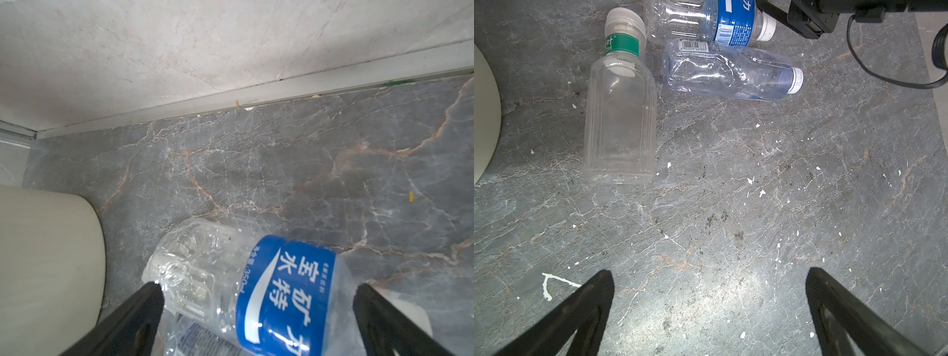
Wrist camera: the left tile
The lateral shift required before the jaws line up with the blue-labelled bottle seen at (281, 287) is 1.3 centimetres right.
